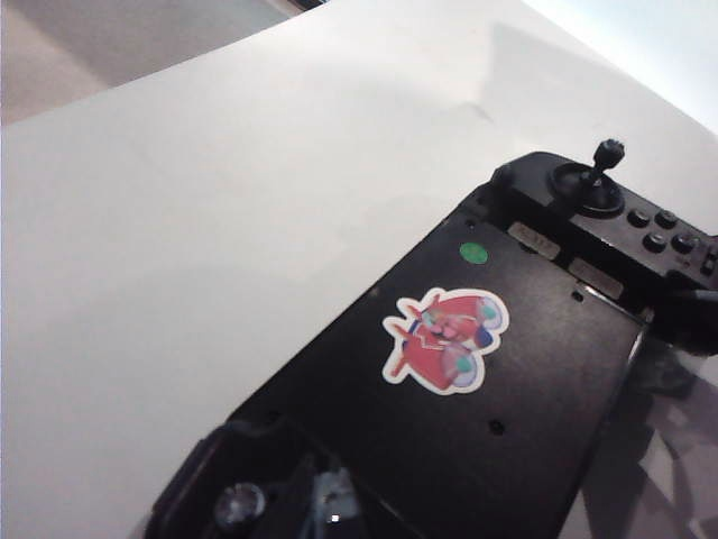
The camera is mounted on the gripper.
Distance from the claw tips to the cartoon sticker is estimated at 71 mm.
